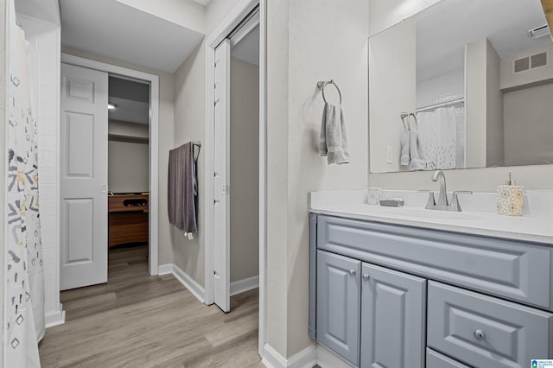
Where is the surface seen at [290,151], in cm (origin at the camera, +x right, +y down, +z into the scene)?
(8, -17, 133)

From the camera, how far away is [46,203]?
1851 millimetres

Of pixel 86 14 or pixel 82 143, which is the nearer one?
pixel 86 14

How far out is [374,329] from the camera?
3.67ft

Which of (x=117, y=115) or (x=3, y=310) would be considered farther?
(x=117, y=115)

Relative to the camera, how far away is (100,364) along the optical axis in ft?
4.71

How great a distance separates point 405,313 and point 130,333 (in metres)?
1.78

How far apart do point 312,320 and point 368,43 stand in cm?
186

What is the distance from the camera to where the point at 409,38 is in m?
1.60

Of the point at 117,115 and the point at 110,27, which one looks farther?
the point at 117,115

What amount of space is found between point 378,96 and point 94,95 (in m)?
2.71

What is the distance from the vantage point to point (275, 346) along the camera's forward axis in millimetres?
1395

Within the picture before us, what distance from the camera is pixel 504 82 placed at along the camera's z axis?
1.23 metres

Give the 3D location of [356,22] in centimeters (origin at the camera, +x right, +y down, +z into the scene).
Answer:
(54, -109, 168)

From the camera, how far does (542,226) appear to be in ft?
2.75

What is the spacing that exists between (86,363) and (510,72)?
276 cm

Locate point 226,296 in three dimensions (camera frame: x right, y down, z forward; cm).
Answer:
(-41, 93, 204)

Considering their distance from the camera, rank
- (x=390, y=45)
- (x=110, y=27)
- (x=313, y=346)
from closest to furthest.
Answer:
1. (x=313, y=346)
2. (x=390, y=45)
3. (x=110, y=27)

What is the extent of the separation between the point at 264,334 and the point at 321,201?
2.81 ft

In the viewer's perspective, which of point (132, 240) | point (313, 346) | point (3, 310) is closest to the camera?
point (3, 310)

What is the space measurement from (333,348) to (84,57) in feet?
10.8

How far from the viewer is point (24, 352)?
992 mm

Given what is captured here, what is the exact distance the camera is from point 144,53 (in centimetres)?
252
